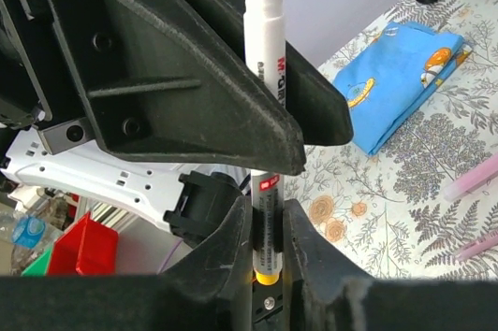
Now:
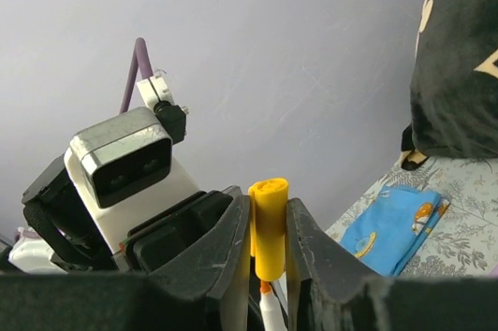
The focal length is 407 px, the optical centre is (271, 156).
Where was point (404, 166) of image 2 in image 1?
out of view
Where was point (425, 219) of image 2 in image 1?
[438, 68]
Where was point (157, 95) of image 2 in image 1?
out of view
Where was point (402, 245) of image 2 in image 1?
[405, 98]
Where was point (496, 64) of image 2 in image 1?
out of view
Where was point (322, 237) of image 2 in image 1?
on the gripper
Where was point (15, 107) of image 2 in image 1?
out of view
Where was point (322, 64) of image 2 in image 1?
out of view
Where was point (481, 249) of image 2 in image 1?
out of view
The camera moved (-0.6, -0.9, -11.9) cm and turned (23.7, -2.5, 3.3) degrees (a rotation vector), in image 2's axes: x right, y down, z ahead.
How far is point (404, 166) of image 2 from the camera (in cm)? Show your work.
In image 1: out of view, so can't triangulate
Estimated depth ≈ 74.8 cm
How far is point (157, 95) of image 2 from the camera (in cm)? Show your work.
In image 1: out of view, so can't triangulate
Estimated depth ≈ 22.0 cm
